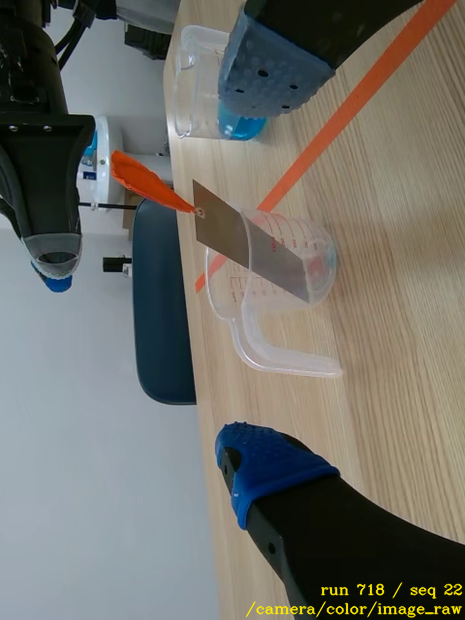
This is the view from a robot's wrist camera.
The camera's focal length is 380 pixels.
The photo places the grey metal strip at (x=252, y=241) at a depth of 26 cm.
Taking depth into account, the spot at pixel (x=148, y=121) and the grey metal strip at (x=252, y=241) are 247 cm apart.
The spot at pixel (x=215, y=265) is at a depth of 34 cm.
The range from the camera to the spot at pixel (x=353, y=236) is 29 cm.
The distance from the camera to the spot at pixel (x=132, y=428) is 127 cm.
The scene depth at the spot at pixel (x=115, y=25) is 221 cm.
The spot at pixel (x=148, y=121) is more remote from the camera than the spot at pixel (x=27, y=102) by 218 cm.
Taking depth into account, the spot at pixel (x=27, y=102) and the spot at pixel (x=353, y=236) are 23 cm apart.
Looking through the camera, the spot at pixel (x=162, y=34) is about 206 cm away.
